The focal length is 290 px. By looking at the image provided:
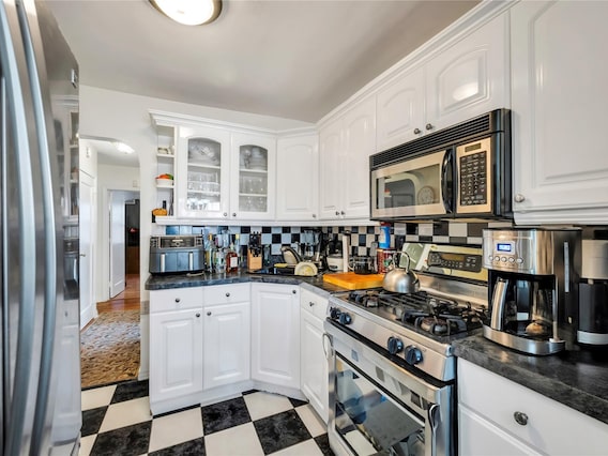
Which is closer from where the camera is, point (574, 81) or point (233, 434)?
point (574, 81)

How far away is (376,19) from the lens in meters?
1.55

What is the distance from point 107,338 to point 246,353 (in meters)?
2.04

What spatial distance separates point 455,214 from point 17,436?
1453mm

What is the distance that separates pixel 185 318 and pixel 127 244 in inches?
260

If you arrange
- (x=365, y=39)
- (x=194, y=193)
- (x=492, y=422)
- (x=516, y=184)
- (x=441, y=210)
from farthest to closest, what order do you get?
(x=194, y=193), (x=365, y=39), (x=441, y=210), (x=516, y=184), (x=492, y=422)

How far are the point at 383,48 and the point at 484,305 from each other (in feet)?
5.28

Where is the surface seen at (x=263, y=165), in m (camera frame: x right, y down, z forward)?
(-0.37, -0.57, 2.60)

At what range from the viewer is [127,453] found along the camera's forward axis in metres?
1.61

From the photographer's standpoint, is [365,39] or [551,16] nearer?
[551,16]

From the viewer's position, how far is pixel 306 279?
6.70ft

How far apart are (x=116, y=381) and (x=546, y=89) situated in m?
3.23

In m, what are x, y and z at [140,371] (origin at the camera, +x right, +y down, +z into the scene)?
(-1.34, 1.19, 2.35)

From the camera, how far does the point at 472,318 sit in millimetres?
1200

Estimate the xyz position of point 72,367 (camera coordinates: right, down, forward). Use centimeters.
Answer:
(-60, 36, 74)

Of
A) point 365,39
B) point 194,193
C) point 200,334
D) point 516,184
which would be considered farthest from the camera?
point 194,193

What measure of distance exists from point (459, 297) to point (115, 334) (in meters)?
3.60

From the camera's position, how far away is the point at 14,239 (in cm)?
48

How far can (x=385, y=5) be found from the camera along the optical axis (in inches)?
57.1

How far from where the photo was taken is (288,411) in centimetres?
198

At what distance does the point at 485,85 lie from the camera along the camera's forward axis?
3.94ft

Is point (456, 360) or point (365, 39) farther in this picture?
point (365, 39)

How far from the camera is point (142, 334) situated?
235 centimetres
